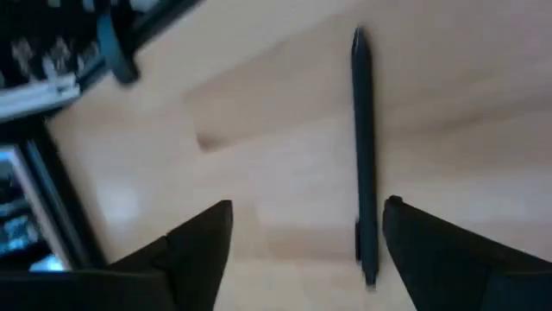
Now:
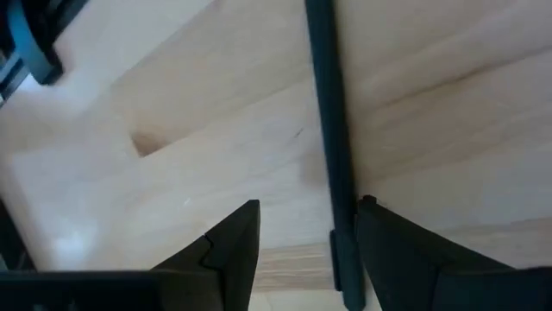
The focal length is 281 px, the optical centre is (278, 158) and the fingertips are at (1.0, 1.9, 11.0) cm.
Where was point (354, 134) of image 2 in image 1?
[380, 150]
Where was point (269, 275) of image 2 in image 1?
[299, 249]
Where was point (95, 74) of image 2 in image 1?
[168, 83]
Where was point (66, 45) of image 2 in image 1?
[145, 57]
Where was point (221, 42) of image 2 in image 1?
[280, 75]
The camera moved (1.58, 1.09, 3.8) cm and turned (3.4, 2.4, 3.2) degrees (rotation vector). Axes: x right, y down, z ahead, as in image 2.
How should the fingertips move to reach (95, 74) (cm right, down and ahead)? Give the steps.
In image 1: (168, 83)
Lens distortion: small
Without the rotation = (168, 83) rotated by (-3.4, -2.4, -3.2) degrees = (152, 106)
Parallax in x = 152 - 95 = 57 px
Pixels from centre = 152 - 278 = -126 px
Depth = (focal length × move right - pixels from centre × move ahead) / parallax = (281 × 1.58 - (-126) × 3.8) / 57 = (443.98 - (-478.8)) / 57 = 922.78 / 57 = 16.2 cm
Right of the camera ≈ -10.7 cm
Down from the camera ≈ -4.9 cm
From the fingertips = (right, down, depth) - fingertips = (-10.7, -4.9, 16.2) - (1.0, 1.9, 11.0) = (-11.7, -6.8, 5.2) cm
Is that point where the fingertips would close? no
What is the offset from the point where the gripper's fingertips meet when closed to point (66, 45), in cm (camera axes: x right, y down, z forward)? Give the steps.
In image 1: (145, 57)
Lens distortion: small
Without the rotation = (145, 57) rotated by (-3.4, -2.4, -3.2) degrees = (128, 81)
Parallax in x = 128 - 66 = 62 px
Pixels from centre = 128 - 278 = -150 px
Depth = (focal length × move right - pixels from centre × move ahead) / parallax = (281 × 1.58 - (-150) × 3.8) / 62 = (443.98 - (-570)) / 62 = 1013.98 / 62 = 16.4 cm
Right of the camera ≈ -12.6 cm
Down from the camera ≈ -6.7 cm
From the fingertips = (right, down, depth) - fingertips = (-12.6, -6.7, 16.4) - (1.0, 1.9, 11.0) = (-13.6, -8.6, 5.4) cm
Is that point where the fingertips would close? no
